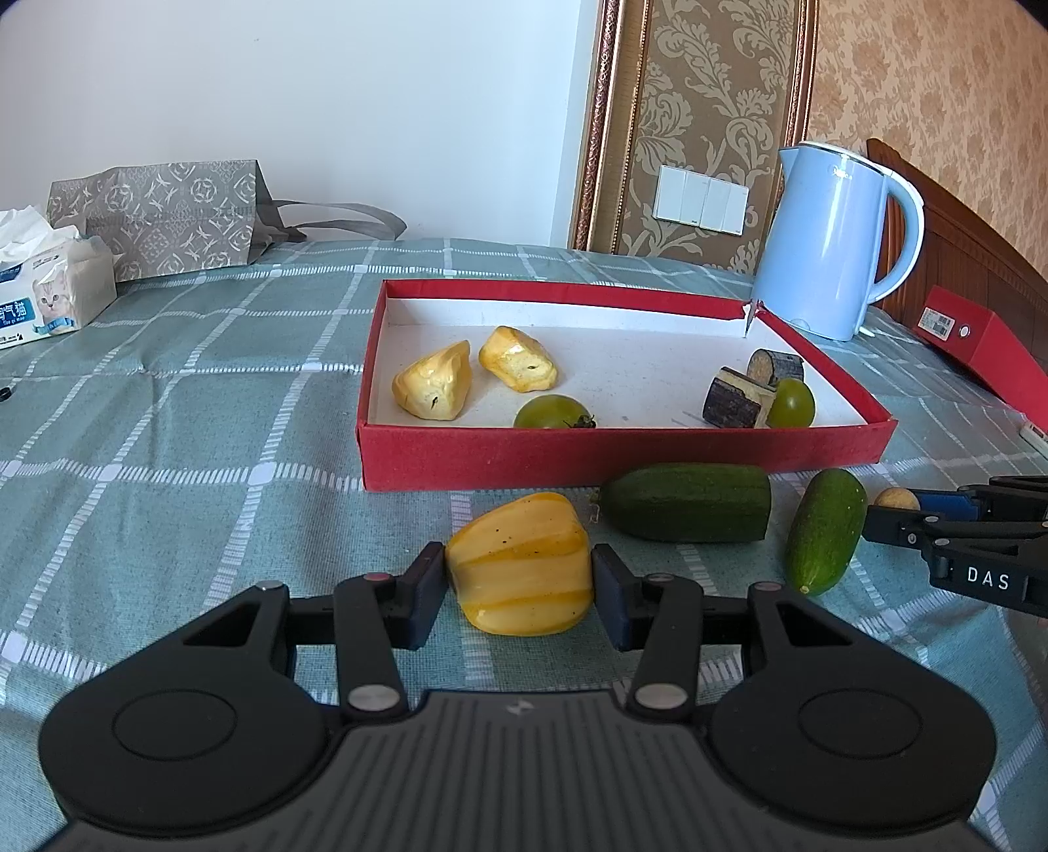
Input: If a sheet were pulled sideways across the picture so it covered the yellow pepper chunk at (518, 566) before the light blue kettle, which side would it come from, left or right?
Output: Left
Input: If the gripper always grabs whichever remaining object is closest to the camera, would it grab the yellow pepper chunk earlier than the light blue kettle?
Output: Yes
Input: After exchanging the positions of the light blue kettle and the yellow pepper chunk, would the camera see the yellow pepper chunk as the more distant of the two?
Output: Yes
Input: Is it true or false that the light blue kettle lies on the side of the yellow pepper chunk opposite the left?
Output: True
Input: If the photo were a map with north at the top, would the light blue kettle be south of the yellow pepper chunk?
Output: No
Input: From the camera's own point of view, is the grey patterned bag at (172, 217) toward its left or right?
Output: Left
